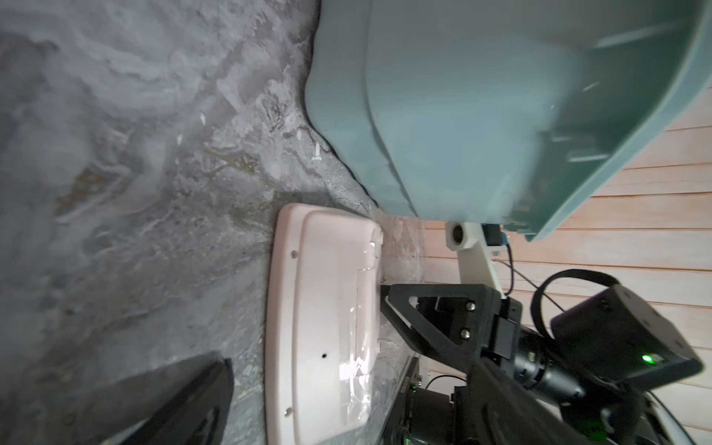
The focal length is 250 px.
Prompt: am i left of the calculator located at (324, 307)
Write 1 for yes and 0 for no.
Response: 0

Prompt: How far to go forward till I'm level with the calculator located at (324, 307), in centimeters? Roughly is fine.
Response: 4 centimeters

